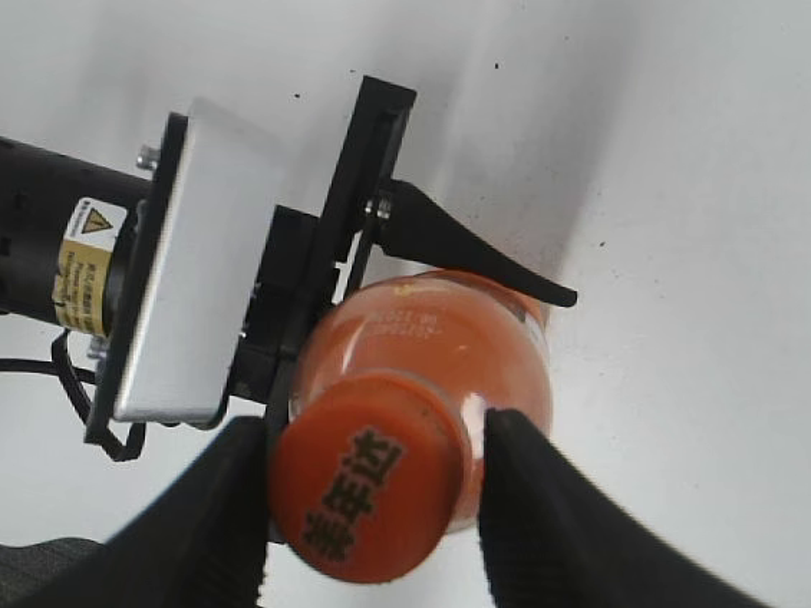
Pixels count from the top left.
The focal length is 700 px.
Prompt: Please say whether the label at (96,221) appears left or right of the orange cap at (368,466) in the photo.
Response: Left

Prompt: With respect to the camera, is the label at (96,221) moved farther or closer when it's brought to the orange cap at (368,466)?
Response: Closer

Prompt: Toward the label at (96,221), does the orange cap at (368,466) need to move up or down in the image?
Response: Up

